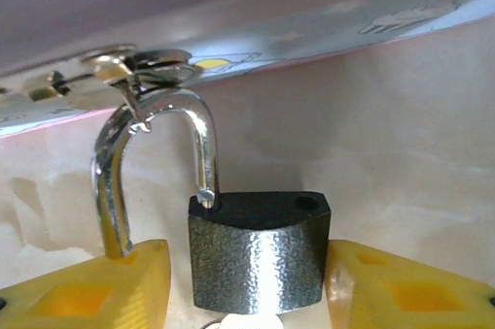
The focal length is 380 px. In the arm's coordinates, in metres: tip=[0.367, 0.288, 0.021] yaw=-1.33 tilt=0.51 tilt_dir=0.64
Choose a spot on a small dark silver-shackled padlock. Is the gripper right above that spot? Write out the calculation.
Small dark silver-shackled padlock: pixel (260, 250)
Spot straight below the gripper: (247, 258)
Error right in the image ≈ 0.005 m
Error up in the image ≈ 0.006 m
Image right, in the arm's axes = (cos(yaw), sin(yaw)) = (cos(-1.33), sin(-1.33)) = (0.238, -0.971)
Image up, in the arm's axes = (-sin(yaw), cos(yaw)) = (0.971, 0.238)
Move = error right · image right + error up · image up = 0.005 · (0.238, -0.971) + 0.006 · (0.971, 0.238) = (0.007, -0.003) m
Goal = tip + move = (0.367, 0.288) + (0.007, -0.003) = (0.374, 0.285) m
Distance to move = √(0.007² + (-0.003)²) = 0.008 m
Lined up (within 0.02 m)? 0.008 < 0.02, so yes
